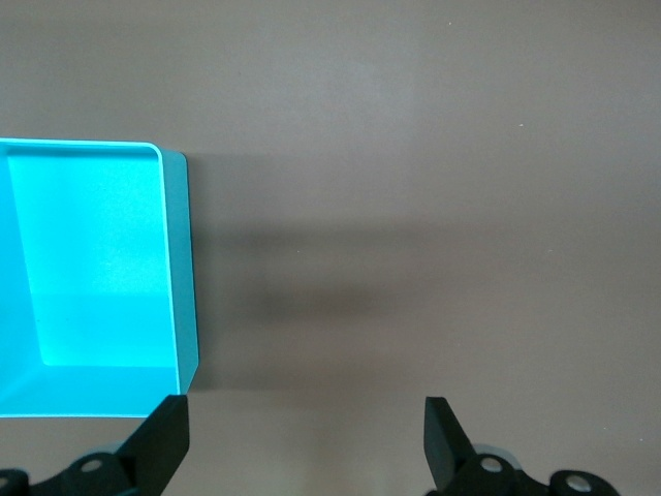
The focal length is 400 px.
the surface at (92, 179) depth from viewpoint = 51 cm
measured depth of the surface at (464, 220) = 53 cm
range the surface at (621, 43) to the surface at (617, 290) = 32 cm
